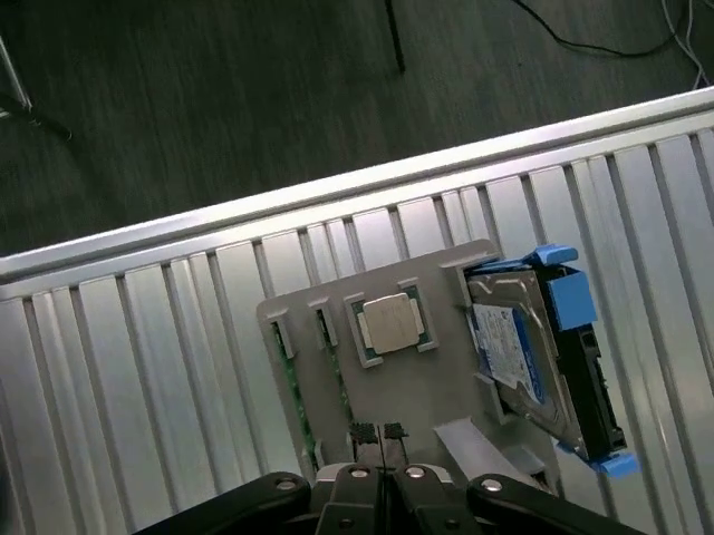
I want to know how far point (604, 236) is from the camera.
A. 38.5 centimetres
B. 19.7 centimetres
A
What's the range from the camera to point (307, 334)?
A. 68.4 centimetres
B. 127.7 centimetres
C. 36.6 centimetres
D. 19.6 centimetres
C
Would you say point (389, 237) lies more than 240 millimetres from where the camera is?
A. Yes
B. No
A
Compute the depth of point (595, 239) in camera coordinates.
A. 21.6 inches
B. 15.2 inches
B
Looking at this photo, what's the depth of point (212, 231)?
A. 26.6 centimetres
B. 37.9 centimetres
B
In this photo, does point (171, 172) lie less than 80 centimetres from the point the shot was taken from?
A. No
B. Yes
A
